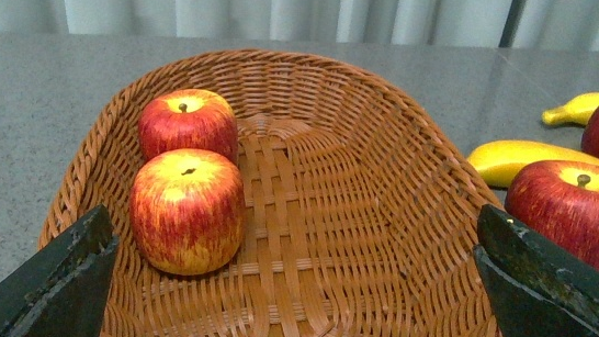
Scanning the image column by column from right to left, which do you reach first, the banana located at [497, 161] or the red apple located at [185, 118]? The banana.
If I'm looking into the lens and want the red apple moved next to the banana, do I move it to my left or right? Left.
